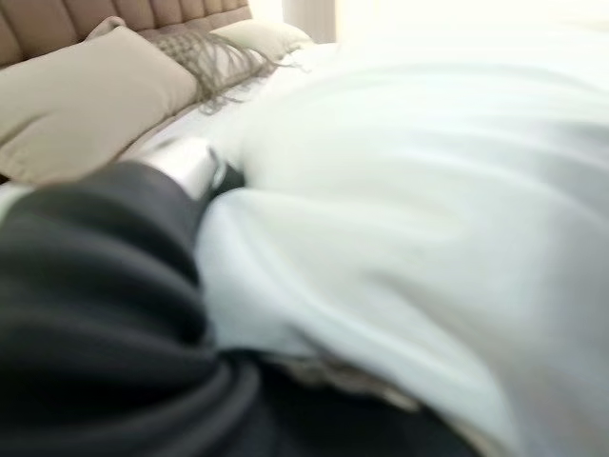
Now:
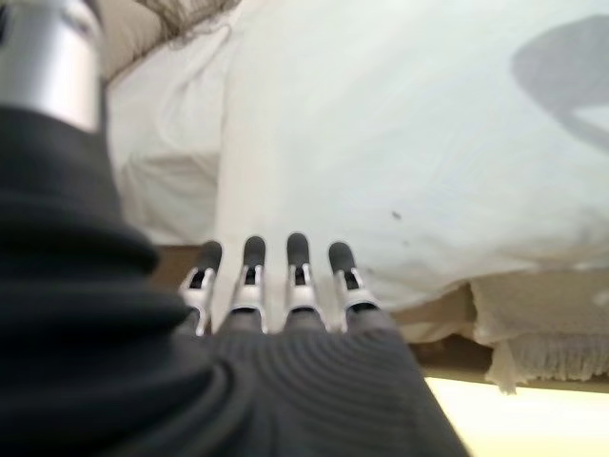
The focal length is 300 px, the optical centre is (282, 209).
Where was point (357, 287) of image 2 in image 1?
moved
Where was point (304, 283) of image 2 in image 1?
out of view
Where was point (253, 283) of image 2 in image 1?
out of view
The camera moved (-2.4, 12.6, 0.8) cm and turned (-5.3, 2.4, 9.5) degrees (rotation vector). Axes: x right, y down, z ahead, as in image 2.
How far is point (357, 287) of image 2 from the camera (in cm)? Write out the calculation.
Match in image 1: it moved, so can't triangulate
Depth by eye ~ 11.7 cm
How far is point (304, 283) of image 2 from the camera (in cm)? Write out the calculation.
Match in image 1: out of view, so can't triangulate
Depth by eye ~ 13.9 cm
